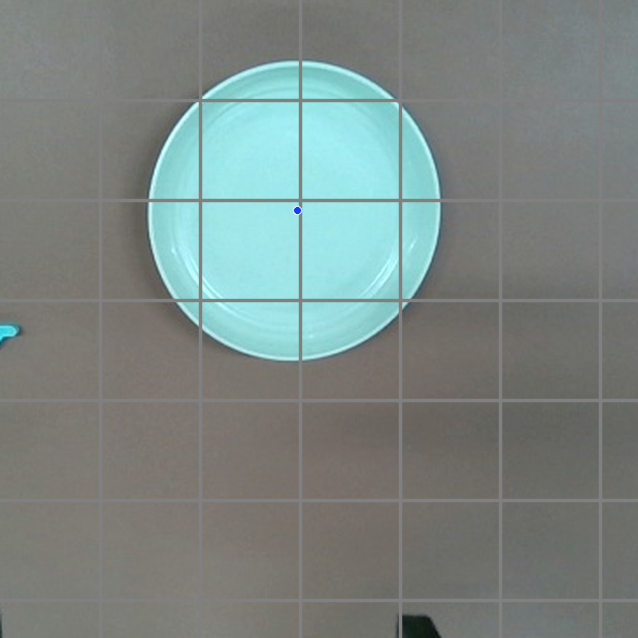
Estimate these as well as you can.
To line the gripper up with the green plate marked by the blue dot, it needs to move 2 in to the right.
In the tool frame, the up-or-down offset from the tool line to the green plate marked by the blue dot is 6 in up.
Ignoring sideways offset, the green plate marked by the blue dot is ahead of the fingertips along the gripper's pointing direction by 13 in.
